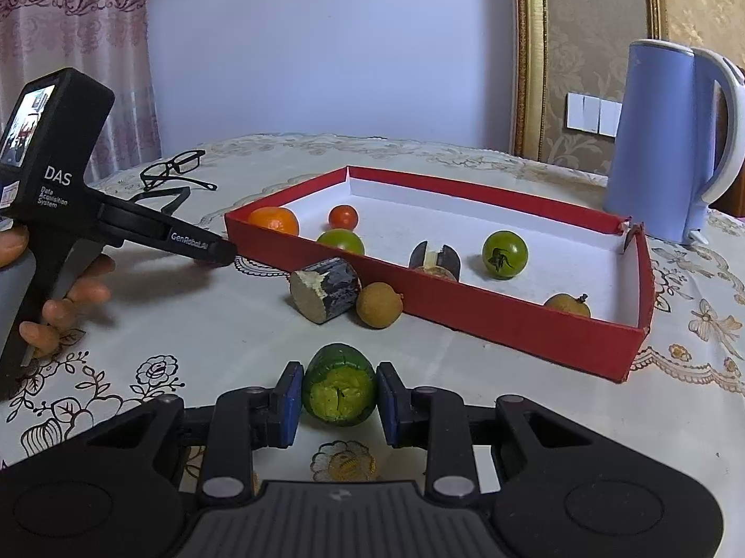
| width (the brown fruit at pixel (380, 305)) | 3 cm |
